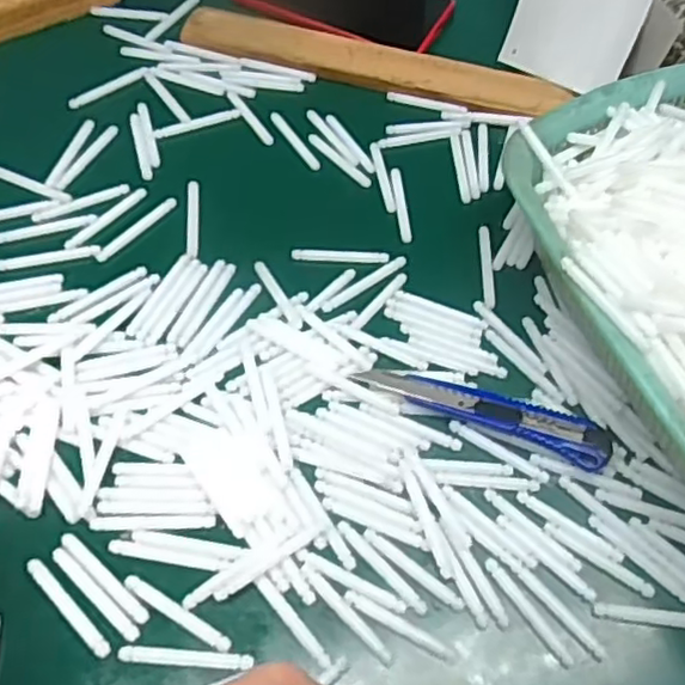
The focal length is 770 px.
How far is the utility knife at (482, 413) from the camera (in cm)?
40.9
